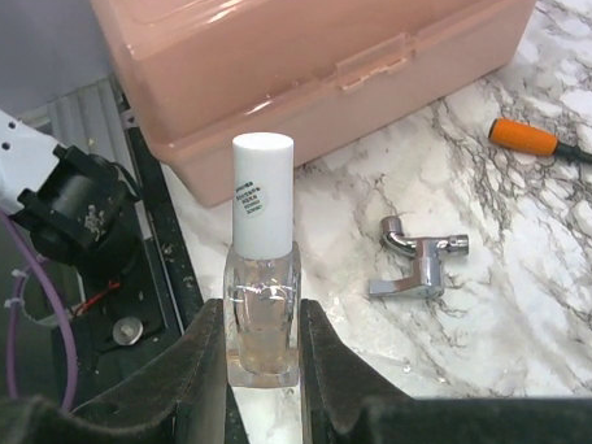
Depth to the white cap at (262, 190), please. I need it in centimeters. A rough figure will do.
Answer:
Roughly 13 centimeters.
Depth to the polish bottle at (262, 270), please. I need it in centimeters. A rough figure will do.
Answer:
Roughly 13 centimeters.
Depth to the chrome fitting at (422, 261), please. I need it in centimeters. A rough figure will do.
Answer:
Roughly 45 centimeters.
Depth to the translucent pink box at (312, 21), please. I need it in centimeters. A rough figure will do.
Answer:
Roughly 42 centimeters.
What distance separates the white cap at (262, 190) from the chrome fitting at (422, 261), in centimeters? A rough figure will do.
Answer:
Roughly 35 centimeters.
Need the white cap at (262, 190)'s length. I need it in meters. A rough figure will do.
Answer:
Roughly 0.03 meters.
